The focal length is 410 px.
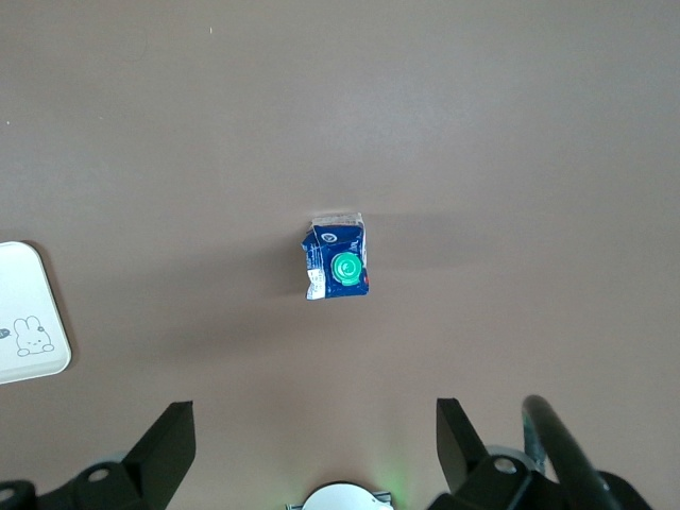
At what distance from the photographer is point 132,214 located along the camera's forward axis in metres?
0.626

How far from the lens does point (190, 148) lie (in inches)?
23.99

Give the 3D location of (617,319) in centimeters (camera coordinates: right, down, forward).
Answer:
(45.6, 10.4, 67.5)

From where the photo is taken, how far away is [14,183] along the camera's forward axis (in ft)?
2.012

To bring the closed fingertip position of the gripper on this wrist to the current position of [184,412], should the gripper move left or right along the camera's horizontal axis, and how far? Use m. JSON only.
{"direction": "left", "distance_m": 0.043}

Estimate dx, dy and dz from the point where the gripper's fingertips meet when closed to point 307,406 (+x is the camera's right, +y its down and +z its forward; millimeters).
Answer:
(-48, 194, 530)

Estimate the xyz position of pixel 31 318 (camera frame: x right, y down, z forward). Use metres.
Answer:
(-0.492, 0.097, 0.644)

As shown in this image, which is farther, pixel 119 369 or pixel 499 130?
pixel 119 369

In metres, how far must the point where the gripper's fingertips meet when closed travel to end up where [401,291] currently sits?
0.505

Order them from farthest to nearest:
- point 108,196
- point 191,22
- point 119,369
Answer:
point 119,369, point 108,196, point 191,22

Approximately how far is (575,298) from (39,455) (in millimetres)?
942

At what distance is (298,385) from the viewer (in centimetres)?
68.6

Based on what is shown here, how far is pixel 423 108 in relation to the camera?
1.985 feet

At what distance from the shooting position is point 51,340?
0.652 metres

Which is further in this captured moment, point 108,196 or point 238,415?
point 238,415

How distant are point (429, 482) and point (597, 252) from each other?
48.8 cm

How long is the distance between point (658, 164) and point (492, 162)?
259mm

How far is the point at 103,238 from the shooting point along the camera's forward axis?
0.632 m

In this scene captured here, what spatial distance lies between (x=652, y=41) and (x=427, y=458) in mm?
742

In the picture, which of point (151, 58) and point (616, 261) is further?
point (616, 261)

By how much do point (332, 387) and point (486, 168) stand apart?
1.409ft

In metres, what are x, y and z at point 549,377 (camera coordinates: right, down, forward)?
(0.352, 0.205, 0.693)

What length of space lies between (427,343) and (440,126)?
34.3 centimetres

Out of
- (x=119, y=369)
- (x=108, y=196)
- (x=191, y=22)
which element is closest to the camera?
(x=191, y=22)

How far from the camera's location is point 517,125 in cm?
61.2

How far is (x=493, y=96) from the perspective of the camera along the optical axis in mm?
604

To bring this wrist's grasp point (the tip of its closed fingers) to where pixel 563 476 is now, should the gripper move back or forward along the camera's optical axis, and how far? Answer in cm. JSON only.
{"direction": "back", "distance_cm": 5.6}
